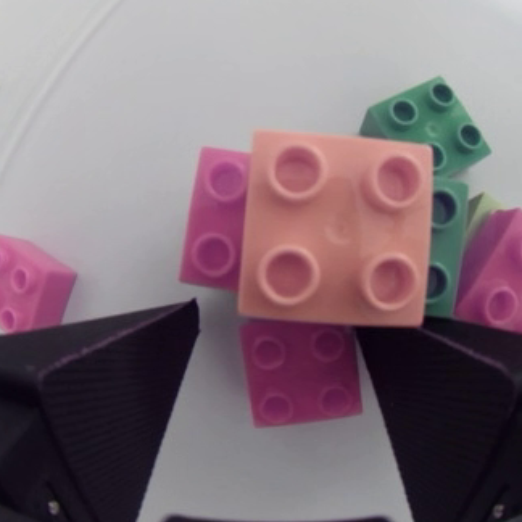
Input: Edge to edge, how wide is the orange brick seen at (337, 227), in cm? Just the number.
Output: 3.1
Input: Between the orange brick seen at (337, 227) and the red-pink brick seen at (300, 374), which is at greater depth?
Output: red-pink brick
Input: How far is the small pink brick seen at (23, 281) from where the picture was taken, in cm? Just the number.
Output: 10.4
